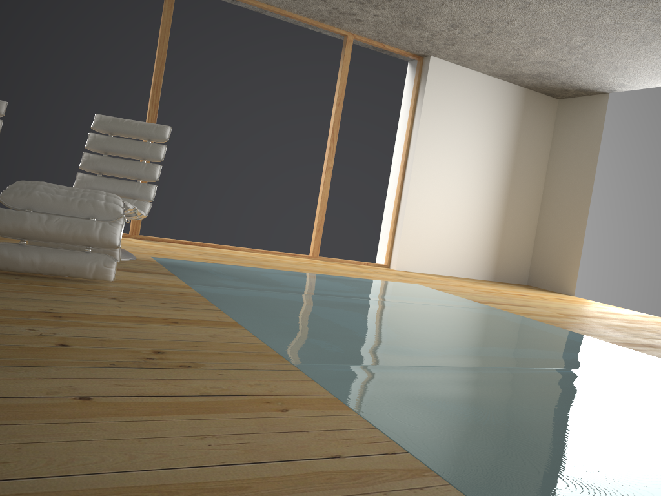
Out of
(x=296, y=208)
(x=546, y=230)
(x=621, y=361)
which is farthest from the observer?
(x=546, y=230)

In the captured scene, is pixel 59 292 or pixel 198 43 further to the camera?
pixel 198 43

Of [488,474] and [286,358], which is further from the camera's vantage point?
[286,358]

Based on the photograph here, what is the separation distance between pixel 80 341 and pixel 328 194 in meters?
4.51

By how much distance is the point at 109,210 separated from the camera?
9.38 feet

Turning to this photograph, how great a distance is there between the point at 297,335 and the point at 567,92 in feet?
19.6

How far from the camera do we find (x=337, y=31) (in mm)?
6029

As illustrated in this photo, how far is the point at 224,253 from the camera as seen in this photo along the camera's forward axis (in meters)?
5.25

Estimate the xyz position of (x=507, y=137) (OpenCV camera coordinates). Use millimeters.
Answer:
(2186, -1150, 7086)

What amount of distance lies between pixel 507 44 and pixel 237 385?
16.7 ft

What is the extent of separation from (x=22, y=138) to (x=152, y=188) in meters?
1.57

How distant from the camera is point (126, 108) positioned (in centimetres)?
515

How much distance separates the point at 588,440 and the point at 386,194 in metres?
5.02

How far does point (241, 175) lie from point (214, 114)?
0.64 meters

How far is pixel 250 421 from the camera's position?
1.35 m

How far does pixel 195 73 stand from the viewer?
540 cm

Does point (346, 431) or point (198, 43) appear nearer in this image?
point (346, 431)

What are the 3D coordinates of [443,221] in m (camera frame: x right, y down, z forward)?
(1.34, -0.11, 6.76)

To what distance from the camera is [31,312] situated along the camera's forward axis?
2029mm

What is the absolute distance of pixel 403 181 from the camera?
21.6 ft

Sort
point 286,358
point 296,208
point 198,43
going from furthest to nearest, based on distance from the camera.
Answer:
point 296,208 → point 198,43 → point 286,358

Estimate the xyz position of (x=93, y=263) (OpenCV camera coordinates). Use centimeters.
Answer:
(-113, 16, 274)

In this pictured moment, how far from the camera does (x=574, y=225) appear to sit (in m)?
6.98
